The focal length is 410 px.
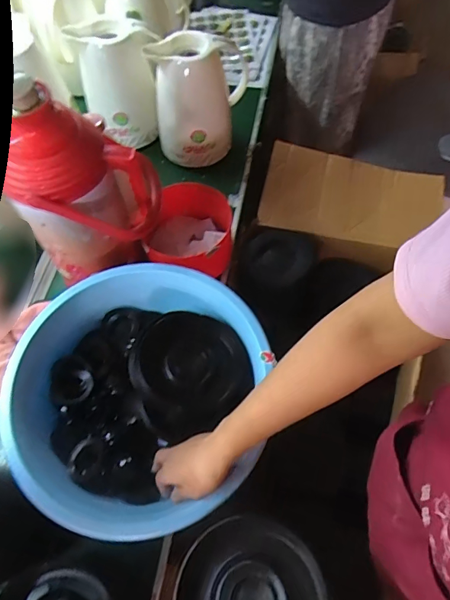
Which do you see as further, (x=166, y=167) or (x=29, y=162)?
(x=166, y=167)

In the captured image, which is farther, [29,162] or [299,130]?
[299,130]

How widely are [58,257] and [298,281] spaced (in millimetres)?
446

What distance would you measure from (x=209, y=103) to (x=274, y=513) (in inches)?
33.47

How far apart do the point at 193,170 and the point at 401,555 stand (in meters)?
0.840

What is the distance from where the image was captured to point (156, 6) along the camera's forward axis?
983 mm

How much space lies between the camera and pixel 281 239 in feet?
2.946

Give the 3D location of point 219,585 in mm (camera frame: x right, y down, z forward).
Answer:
(-5, 305, 438)

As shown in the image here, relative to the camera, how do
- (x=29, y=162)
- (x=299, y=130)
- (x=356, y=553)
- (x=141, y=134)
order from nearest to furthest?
1. (x=29, y=162)
2. (x=356, y=553)
3. (x=141, y=134)
4. (x=299, y=130)

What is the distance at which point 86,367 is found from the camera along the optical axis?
648 millimetres

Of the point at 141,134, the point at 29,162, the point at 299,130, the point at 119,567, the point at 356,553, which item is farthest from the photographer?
the point at 299,130

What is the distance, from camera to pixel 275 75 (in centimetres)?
135.2

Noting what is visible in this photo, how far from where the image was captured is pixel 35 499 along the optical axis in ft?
1.636

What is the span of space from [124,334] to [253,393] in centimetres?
32.5

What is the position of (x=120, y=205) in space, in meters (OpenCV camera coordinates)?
(-0.173, -0.157, 0.678)

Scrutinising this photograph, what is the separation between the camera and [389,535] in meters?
0.465

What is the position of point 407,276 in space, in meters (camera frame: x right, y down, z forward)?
(0.143, -0.019, 0.322)

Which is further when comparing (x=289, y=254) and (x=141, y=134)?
(x=141, y=134)

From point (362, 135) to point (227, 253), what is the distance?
3.638 feet

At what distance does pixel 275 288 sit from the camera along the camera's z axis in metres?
0.815

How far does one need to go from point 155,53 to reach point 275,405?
2.306 feet

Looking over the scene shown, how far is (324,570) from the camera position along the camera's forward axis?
80.2cm

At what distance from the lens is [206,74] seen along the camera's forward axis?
0.812 m
